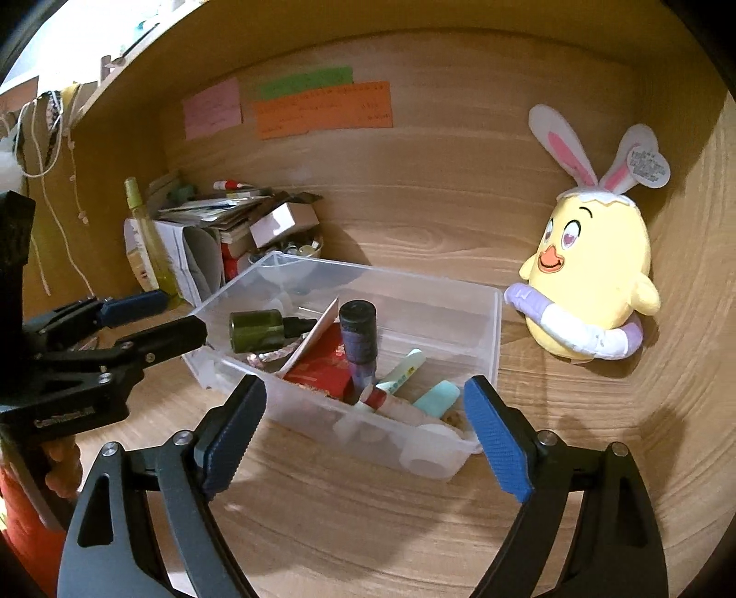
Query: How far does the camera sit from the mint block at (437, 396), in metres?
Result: The depth is 0.222 m.
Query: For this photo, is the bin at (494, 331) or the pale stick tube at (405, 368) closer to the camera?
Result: The bin is in front.
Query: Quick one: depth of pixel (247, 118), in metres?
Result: It's about 0.346 m away.
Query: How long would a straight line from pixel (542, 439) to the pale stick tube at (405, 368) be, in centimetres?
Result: roughly 18.7 cm
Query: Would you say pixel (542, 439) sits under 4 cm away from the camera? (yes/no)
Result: no
